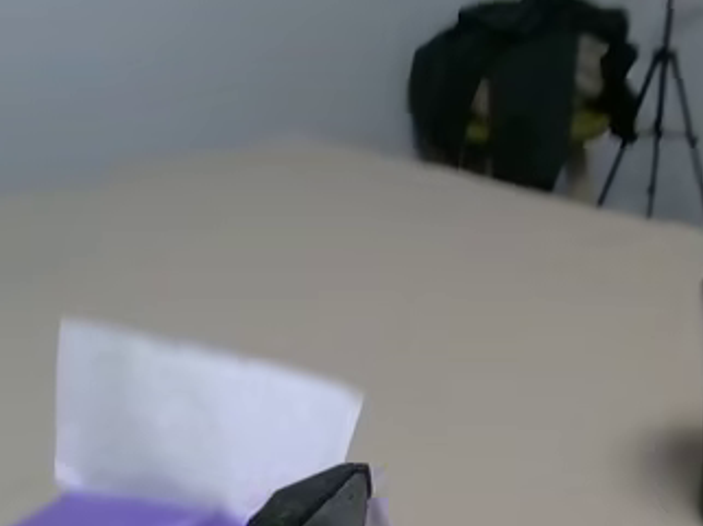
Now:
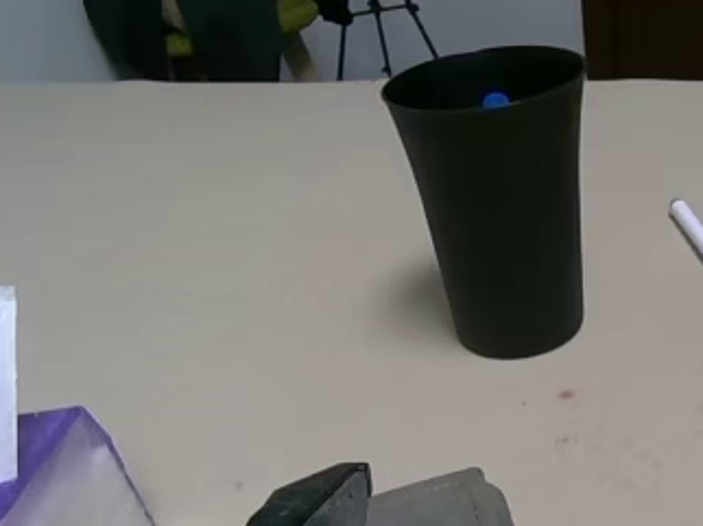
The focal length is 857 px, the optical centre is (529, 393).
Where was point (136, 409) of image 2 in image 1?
[396, 493]
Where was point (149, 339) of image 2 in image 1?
[417, 427]
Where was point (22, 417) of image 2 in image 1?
hidden
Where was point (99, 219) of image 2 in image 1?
[393, 296]
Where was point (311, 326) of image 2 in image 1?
[563, 458]
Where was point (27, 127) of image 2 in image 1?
[347, 191]
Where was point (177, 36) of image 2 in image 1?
[479, 123]
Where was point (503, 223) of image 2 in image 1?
out of view
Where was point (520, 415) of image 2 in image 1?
out of view
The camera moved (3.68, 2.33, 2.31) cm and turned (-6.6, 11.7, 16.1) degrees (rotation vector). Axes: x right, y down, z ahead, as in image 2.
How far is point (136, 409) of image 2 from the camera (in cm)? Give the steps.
Match in image 1: (396, 493)
Lens distortion: small
With the camera's turn undone = (396, 493) rotated by (6.6, -11.7, -16.1) degrees = (234, 457)
Parallax in x = 234 - 136 = 98 px
Pixels from centre = 234 - 529 = -295 px
Depth = (focal length · move right - pixels from centre · move ahead) / parallax = (857 · 3.68 - (-295) · 2.31) / 98 = (3153.76 - (-681.45)) / 98 = 3835.21 / 98 = 39.1 cm
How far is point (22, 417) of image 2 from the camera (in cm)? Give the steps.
Match in image 1: hidden, so can't triangulate
Depth by eye ≈ 27.7 cm
